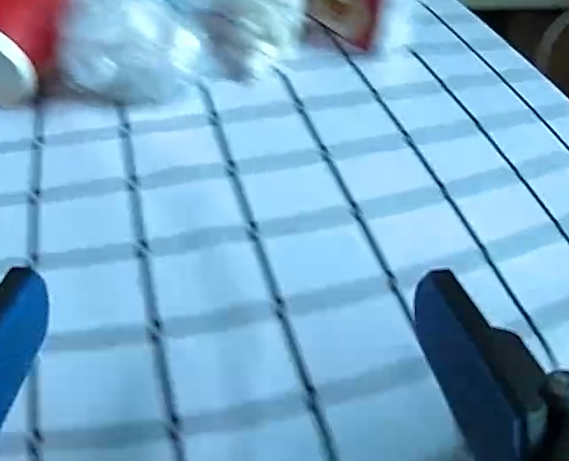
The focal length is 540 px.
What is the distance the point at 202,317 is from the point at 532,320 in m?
0.13

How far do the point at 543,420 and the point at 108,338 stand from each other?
0.15 m

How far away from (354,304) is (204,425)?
0.07 m

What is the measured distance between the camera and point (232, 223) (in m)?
0.22

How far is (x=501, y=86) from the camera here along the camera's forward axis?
0.30 m

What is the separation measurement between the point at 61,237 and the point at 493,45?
29.9cm

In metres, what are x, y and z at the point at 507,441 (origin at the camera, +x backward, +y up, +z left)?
(-0.073, -0.033, -0.034)

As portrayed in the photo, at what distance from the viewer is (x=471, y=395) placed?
8.8 cm

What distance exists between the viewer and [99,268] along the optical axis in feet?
0.66

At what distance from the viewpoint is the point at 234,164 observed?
24.3 centimetres

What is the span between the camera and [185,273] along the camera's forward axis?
7.97 inches

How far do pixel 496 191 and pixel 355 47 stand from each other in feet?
0.45

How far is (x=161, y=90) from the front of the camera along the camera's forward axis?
0.26m

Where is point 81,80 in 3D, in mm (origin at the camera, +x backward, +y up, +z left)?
(-233, 69, 96)

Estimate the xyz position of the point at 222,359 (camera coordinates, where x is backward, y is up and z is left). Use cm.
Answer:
(-18.1, -4.5, 2.0)

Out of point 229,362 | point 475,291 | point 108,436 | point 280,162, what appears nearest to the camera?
point 108,436

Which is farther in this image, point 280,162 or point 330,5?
point 330,5

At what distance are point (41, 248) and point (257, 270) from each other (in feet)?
0.29

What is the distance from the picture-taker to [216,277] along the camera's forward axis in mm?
202

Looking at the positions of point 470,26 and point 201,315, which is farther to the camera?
point 470,26

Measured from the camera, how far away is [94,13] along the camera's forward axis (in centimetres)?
21.2

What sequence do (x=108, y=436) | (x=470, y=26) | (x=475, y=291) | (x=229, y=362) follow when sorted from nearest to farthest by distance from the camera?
(x=108, y=436), (x=229, y=362), (x=475, y=291), (x=470, y=26)
